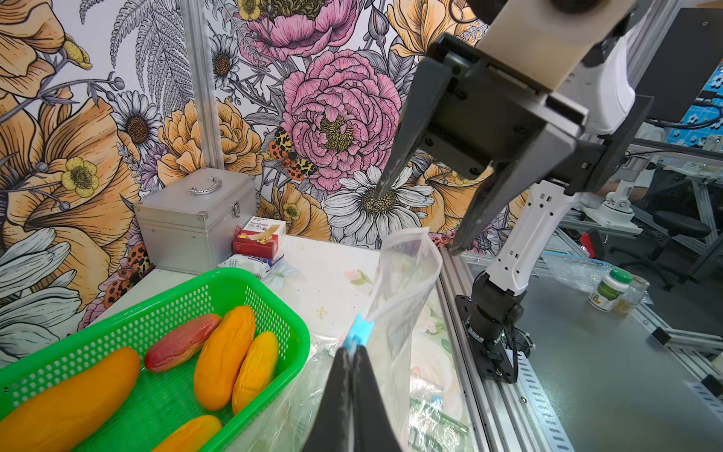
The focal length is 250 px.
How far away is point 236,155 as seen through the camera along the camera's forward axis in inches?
30.75

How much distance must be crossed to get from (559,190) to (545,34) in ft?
1.184

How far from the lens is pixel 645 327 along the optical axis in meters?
0.656

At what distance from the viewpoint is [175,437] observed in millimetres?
316

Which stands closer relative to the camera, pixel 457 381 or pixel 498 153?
pixel 498 153

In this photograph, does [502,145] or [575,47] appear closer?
[575,47]

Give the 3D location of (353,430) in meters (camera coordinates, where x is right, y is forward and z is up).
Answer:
(0.000, 0.067, -0.052)

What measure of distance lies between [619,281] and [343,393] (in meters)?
0.921

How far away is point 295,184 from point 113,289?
0.484m

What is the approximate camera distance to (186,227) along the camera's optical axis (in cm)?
55.7

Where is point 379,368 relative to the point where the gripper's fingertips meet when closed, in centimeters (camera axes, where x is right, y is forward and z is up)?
(1.2, 2.7, -1.7)

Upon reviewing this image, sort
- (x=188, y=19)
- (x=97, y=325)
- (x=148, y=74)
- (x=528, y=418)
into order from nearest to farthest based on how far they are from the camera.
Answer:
(x=97, y=325) → (x=528, y=418) → (x=148, y=74) → (x=188, y=19)

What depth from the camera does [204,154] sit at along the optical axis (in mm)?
755

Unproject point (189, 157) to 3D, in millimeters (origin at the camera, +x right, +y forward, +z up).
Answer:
(-453, 698, 157)

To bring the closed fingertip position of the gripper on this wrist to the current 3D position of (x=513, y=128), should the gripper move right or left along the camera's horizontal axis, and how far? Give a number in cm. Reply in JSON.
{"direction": "right", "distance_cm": 10.0}

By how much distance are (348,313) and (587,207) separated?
128.9 cm

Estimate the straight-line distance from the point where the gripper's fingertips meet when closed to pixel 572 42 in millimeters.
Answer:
164

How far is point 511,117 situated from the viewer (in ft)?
0.508

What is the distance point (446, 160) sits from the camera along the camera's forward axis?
0.200 meters

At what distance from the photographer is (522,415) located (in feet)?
1.439

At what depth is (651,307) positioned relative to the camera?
72.5cm

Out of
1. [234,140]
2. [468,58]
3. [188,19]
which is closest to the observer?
[468,58]

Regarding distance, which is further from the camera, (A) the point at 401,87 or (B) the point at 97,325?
(A) the point at 401,87

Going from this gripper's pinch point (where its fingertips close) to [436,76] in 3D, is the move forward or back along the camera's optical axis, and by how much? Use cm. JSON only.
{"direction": "forward", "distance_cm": 5.9}

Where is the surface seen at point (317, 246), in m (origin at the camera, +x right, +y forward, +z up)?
(-0.112, 0.772, -0.080)

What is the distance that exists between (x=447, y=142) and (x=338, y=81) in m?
0.559

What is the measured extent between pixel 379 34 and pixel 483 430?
78.0 centimetres
